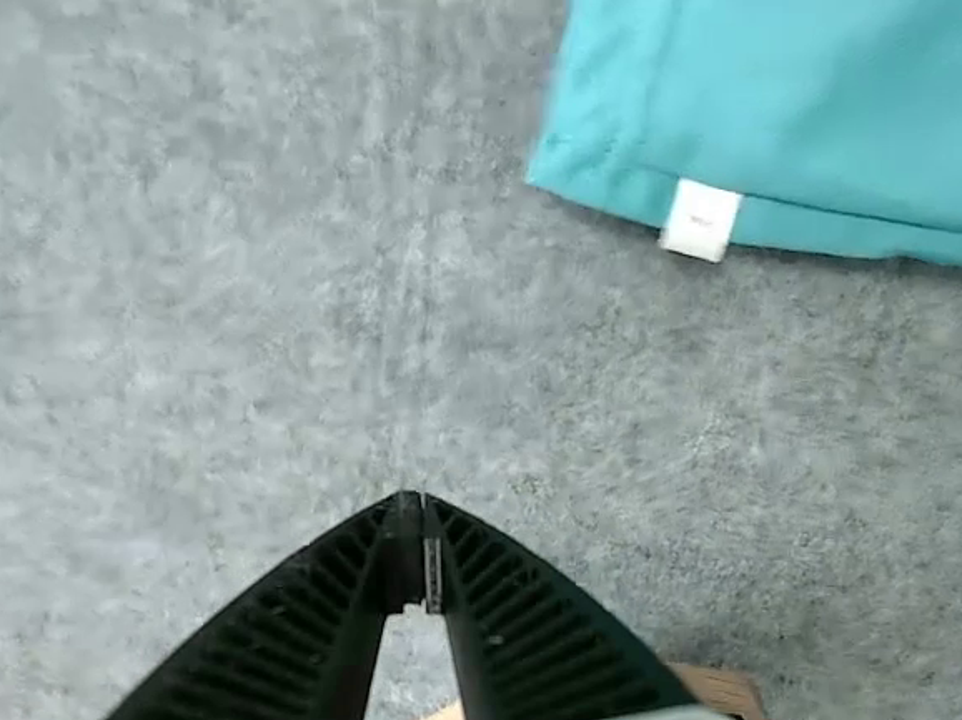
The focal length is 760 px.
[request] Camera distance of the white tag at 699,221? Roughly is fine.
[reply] 18 centimeters
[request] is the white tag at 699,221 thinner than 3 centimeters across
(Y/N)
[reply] Y
